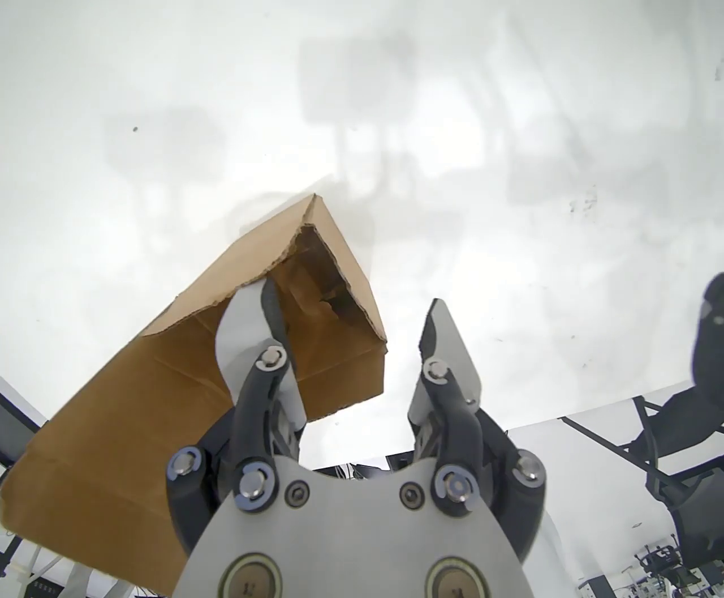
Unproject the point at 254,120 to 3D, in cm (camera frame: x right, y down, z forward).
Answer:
(-6.1, -11.5, 16.2)

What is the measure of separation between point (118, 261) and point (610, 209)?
387mm

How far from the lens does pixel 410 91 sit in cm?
16.0

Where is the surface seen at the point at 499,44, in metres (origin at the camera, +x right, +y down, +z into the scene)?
(0.088, -0.156, 0.149)

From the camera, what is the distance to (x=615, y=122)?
172 mm

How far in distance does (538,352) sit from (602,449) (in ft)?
7.497

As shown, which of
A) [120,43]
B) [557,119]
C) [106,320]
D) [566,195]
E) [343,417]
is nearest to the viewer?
[120,43]

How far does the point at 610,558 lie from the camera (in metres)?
2.595

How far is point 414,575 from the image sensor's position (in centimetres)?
4.7

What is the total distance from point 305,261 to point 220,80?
0.398ft

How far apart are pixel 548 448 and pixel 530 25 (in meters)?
2.145

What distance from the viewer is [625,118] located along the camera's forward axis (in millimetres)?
170

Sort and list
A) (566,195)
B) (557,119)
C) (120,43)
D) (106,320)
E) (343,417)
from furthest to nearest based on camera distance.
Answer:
1. (343,417)
2. (106,320)
3. (566,195)
4. (557,119)
5. (120,43)

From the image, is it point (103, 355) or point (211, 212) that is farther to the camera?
point (103, 355)

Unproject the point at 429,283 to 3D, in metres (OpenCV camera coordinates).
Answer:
(0.065, -0.019, 0.229)

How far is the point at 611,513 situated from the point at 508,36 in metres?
4.089

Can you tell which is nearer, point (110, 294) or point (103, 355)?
point (110, 294)

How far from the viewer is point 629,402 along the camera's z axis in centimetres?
147.2

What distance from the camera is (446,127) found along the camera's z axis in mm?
172

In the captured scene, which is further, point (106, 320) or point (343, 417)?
point (343, 417)

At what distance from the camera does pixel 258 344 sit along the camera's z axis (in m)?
0.078

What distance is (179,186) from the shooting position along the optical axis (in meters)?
0.176

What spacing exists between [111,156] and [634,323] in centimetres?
48.2
